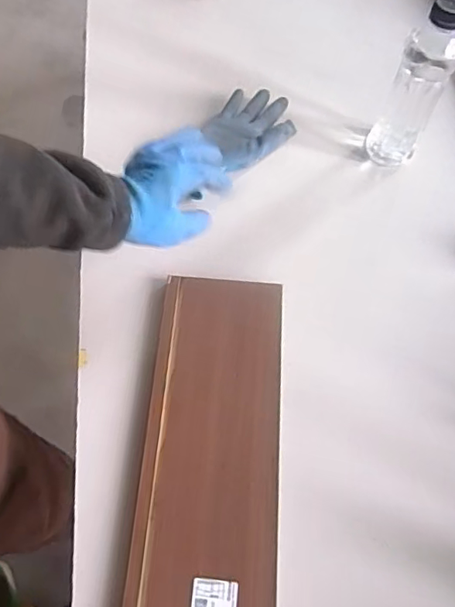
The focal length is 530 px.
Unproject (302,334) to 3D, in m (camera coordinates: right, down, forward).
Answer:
(0.090, 0.036, 0.628)

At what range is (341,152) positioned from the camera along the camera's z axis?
76.9 cm

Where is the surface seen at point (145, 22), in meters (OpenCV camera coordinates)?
(-0.146, -0.498, 0.924)

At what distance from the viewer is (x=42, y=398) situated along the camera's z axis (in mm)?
1545

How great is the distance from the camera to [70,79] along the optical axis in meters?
2.015

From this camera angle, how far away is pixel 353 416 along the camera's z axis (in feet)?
1.937

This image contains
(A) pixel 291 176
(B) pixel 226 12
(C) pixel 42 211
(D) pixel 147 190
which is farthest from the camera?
(B) pixel 226 12

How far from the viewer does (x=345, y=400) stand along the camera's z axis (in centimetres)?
59.7

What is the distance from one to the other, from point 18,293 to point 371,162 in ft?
4.008

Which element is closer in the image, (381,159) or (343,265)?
(343,265)

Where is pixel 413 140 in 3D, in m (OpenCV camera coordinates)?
(0.261, -0.229, 0.737)

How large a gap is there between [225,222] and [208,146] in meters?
0.130

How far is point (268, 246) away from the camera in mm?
679

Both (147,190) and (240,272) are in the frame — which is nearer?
(147,190)

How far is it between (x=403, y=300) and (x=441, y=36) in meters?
0.313

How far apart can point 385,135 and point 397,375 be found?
0.356 metres

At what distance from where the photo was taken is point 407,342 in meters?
0.633

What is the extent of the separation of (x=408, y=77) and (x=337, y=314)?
302 mm

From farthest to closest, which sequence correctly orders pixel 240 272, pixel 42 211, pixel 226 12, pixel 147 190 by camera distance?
pixel 226 12
pixel 240 272
pixel 147 190
pixel 42 211

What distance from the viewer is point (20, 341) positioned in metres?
1.592

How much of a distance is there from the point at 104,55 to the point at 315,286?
0.546 metres

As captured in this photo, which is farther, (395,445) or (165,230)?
(395,445)

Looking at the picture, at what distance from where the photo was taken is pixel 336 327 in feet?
2.086
